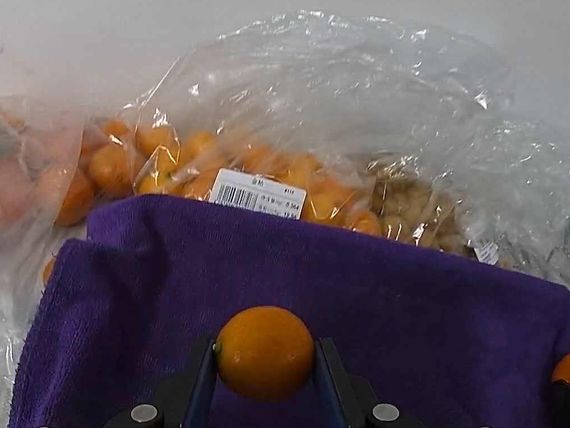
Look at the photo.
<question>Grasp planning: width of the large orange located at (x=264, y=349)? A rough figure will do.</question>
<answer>3 cm</answer>
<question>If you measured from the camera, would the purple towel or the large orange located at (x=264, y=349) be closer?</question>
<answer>the large orange</answer>
